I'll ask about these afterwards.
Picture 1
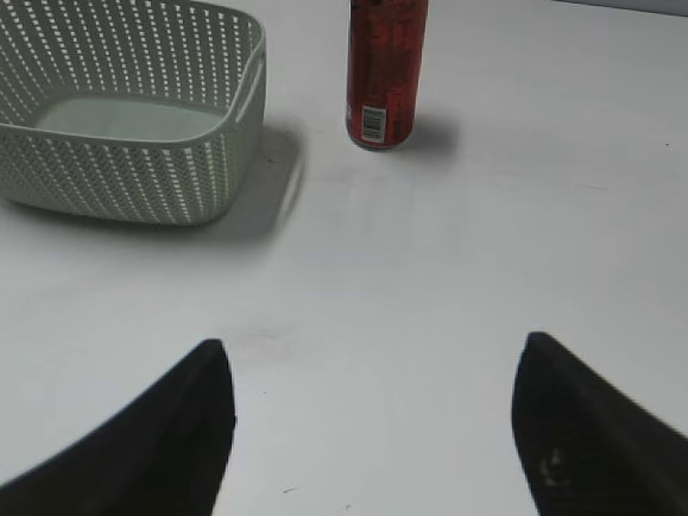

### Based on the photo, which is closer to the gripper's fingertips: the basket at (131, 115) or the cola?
cola

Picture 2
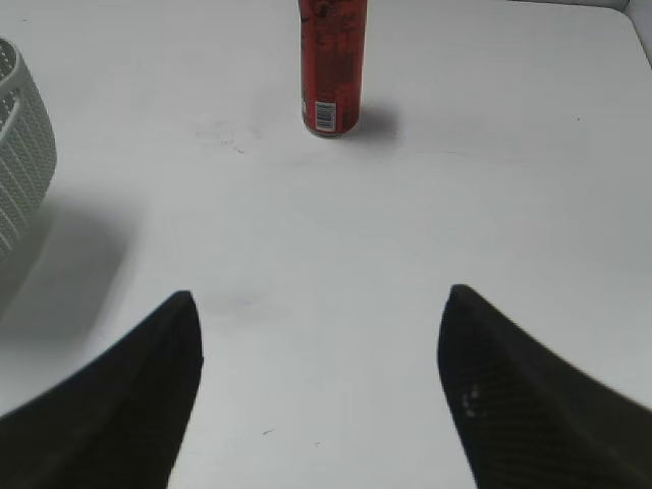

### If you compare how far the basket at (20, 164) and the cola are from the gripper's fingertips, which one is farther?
cola

